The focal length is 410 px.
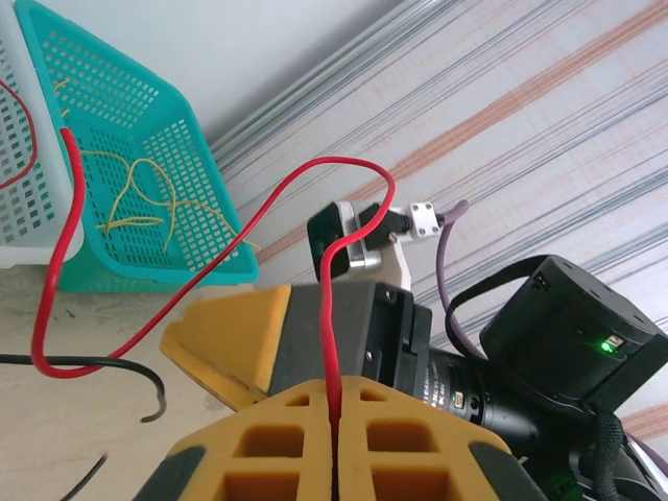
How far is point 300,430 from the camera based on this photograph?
71 millimetres

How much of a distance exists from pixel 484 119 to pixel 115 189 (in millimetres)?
604

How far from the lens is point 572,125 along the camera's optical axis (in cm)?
65.5

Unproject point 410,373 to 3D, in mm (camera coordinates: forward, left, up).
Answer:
(161, -32, -50)

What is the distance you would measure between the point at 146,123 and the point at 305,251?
0.358 m

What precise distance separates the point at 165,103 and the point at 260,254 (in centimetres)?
33.6

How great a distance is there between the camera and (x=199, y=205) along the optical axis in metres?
0.605

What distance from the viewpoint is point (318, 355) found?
5.18 inches

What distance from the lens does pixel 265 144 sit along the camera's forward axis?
0.865 meters

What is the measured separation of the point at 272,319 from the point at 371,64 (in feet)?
2.521

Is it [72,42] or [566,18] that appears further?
[566,18]

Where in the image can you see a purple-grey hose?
(442, 267)

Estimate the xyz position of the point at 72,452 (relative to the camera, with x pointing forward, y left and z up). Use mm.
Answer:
(351, 225, -179)

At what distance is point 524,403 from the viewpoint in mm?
204

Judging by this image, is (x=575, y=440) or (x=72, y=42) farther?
(x=72, y=42)

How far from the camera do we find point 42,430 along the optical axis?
0.340 m

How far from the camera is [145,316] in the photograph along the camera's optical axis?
0.501 m

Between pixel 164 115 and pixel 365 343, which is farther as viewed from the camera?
pixel 164 115
